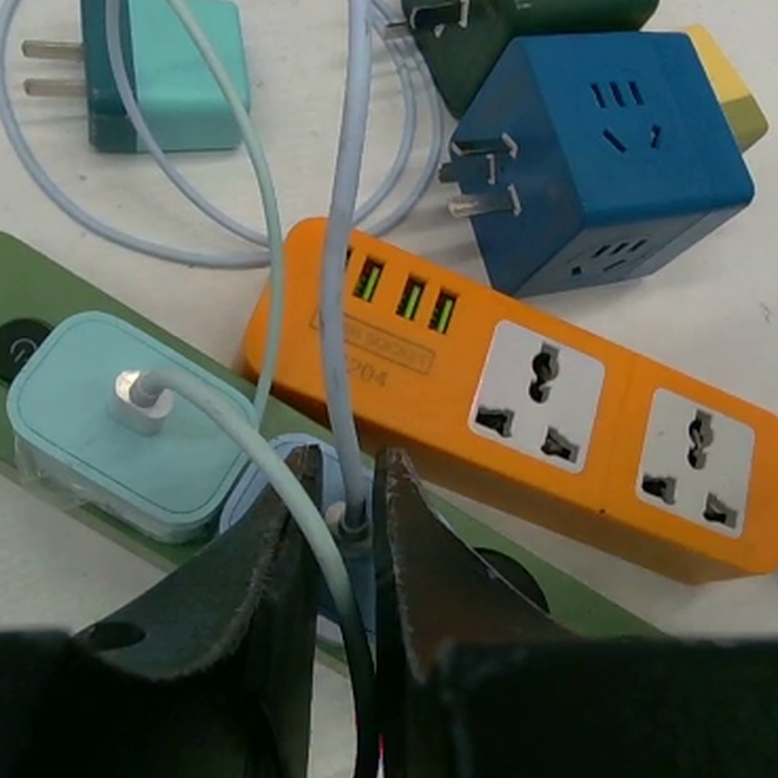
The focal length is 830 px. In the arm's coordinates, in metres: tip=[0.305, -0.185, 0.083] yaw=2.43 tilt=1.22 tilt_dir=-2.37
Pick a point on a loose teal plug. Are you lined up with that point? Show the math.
Loose teal plug: at (163, 70)
Where the gripper would land if lowered vertically: (292, 522)
Error right in the image ≈ -0.045 m
Error up in the image ≈ 0.117 m
Image right, in the arm's axes = (cos(yaw), sin(yaw)) = (cos(2.43), sin(2.43)) = (-0.757, 0.653)
Image up, in the arm's axes = (-sin(yaw), cos(yaw)) = (-0.653, -0.757)
Move = error right · image right + error up · image up = -0.045 · (-0.757, 0.653) + 0.117 · (-0.653, -0.757) = (-0.042, -0.118) m
Target = tip + move = (0.305, -0.185) + (-0.042, -0.118) = (0.263, -0.303) m
Length of the move = √((-0.042)² + (-0.118)²) = 0.125 m
Lined up (within 0.02 m)? 0.125 ≥ 0.02, so no
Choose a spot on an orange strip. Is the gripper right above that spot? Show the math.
Orange strip: at (554, 406)
Where the gripper would land if lowered vertically: (292, 522)
Error right in the image ≈ 0.065 m
Error up in the image ≈ 0.029 m
Image right, in the arm's axes = (cos(yaw), sin(yaw)) = (cos(2.43), sin(2.43)) = (-0.757, 0.653)
Image up, in the arm's axes = (-sin(yaw), cos(yaw)) = (-0.653, -0.757)
Move = error right · image right + error up · image up = 0.065 · (-0.757, 0.653) + 0.029 · (-0.653, -0.757) = (-0.068, 0.020) m
Target = tip + move = (0.305, -0.185) + (-0.068, 0.020) = (0.237, -0.165) m
Length of the move = √((-0.068)² + 0.020²) = 0.071 m
Lined up (within 0.02 m)? 0.071 ≥ 0.02, so no
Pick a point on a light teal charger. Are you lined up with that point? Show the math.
Light teal charger: at (115, 430)
Where the gripper would land if lowered vertically: (292, 522)
Error right in the image ≈ -0.042 m
Error up in the image ≈ 0.005 m
Image right, in the arm's axes = (cos(yaw), sin(yaw)) = (cos(2.43), sin(2.43)) = (-0.757, 0.653)
Image up, in the arm's axes = (-sin(yaw), cos(yaw)) = (-0.653, -0.757)
Move = error right · image right + error up · image up = -0.042 · (-0.757, 0.653) + 0.005 · (-0.653, -0.757) = (0.029, -0.031) m
Target = tip + move = (0.305, -0.185) + (0.029, -0.031) = (0.334, -0.216) m
Length of the move = √(0.029² + (-0.031)²) = 0.042 m
Lined up (within 0.02 m)? 0.042 ≥ 0.02, so no
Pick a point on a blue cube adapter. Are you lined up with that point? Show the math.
Blue cube adapter: at (607, 153)
Where the gripper would land if lowered vertically: (292, 522)
Error right in the image ≈ 0.073 m
Error up in the image ≈ 0.092 m
Image right, in the arm's axes = (cos(yaw), sin(yaw)) = (cos(2.43), sin(2.43)) = (-0.757, 0.653)
Image up, in the arm's axes = (-sin(yaw), cos(yaw)) = (-0.653, -0.757)
Move = error right · image right + error up · image up = 0.073 · (-0.757, 0.653) + 0.092 · (-0.653, -0.757) = (-0.115, -0.022) m
Target = tip + move = (0.305, -0.185) + (-0.115, -0.022) = (0.190, -0.207) m
Length of the move = √((-0.115)² + (-0.022)²) = 0.117 m
Lined up (within 0.02 m)? 0.117 ≥ 0.02, so no
